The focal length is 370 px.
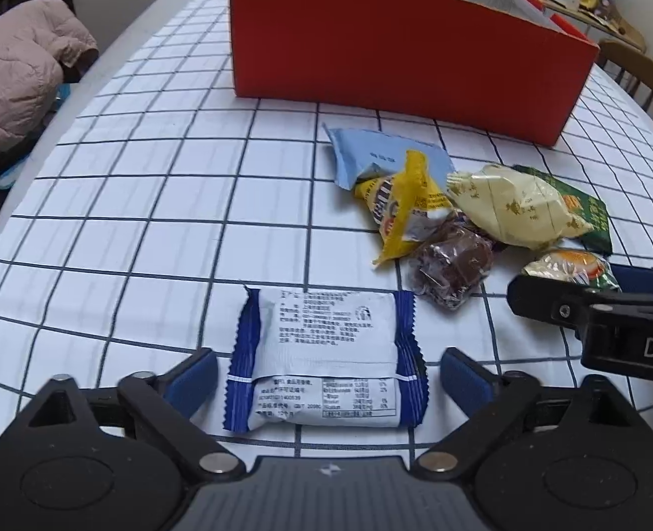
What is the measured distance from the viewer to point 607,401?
0.238 feet

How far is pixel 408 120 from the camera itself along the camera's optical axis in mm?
275

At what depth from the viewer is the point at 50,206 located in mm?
204

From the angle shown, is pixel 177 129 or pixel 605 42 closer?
pixel 177 129

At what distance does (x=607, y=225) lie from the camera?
0.215 metres

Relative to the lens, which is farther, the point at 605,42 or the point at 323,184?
the point at 605,42

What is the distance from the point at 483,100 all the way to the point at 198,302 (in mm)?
250

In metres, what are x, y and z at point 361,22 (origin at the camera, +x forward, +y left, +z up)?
(0.215, -0.024, 0.164)

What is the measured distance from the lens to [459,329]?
17.6cm

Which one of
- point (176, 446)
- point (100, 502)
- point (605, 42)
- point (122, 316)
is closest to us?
point (100, 502)

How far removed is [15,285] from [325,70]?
25.9cm

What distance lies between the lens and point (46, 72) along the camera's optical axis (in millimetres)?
582

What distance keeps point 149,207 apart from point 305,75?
5.96 inches

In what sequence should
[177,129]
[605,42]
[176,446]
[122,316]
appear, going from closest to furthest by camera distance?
[176,446], [122,316], [177,129], [605,42]

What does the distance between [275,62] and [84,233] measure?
0.181 metres

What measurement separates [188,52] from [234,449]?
0.378 metres

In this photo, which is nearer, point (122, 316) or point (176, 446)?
point (176, 446)

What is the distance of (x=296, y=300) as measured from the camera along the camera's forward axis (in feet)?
0.561

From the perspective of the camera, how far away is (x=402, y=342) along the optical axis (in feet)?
0.531

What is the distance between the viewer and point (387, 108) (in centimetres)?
27.7

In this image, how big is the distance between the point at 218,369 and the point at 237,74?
22.3 cm

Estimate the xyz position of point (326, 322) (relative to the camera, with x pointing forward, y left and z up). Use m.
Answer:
(0.165, 0.000, -0.025)

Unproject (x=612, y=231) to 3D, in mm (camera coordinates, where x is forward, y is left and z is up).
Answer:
(229, -224, 27)
